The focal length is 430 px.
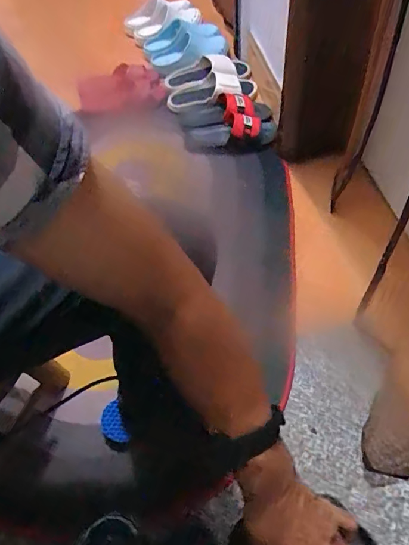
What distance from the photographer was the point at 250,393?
364mm

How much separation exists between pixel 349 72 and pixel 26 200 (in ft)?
2.298

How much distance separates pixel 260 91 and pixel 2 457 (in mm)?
1034

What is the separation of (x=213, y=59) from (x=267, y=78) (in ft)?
0.636

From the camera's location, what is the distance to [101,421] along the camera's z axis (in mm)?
739

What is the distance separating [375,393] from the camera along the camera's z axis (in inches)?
30.01

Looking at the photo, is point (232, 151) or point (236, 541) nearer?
point (236, 541)

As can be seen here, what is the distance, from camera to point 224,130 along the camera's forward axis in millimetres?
1093

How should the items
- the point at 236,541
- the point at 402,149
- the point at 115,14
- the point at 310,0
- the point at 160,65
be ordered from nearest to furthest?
the point at 236,541, the point at 310,0, the point at 402,149, the point at 160,65, the point at 115,14

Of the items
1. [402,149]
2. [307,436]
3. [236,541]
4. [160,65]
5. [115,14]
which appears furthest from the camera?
[115,14]

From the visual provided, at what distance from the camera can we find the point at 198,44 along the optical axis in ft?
4.098

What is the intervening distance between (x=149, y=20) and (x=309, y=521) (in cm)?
138.8

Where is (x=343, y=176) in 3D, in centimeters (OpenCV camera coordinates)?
(31.8, -22.1, 97.9)

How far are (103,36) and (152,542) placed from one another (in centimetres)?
146.9

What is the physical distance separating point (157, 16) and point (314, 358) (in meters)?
1.121

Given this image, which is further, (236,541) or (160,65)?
(160,65)

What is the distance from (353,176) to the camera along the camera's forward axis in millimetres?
966

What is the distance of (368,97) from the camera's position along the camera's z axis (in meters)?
0.785

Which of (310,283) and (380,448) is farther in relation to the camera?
(310,283)

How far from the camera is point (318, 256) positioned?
1.033m

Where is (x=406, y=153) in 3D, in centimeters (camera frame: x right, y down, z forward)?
(41.3, -24.3, 87.3)

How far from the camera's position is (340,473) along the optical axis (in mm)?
701

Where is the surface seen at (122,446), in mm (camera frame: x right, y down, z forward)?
(-141, 300, 736)
